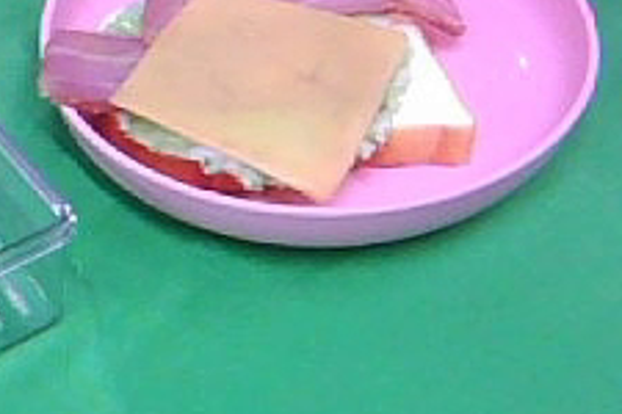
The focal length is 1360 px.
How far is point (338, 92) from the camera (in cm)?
49.6
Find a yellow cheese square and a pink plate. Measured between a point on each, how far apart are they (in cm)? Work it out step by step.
Yellow cheese square: pixel (277, 84), depth ≈ 49.7 cm
Pink plate: pixel (521, 64), depth ≈ 53.8 cm
Offset across the image ≈ 10.1 cm
Depth offset = 53.8 - 49.7 = 4.1 cm
Distance = √(offset across the image² + depth offset²) = √(10.1² + 4.1²) = 10.9 cm
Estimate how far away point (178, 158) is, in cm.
49.1
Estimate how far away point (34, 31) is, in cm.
57.4
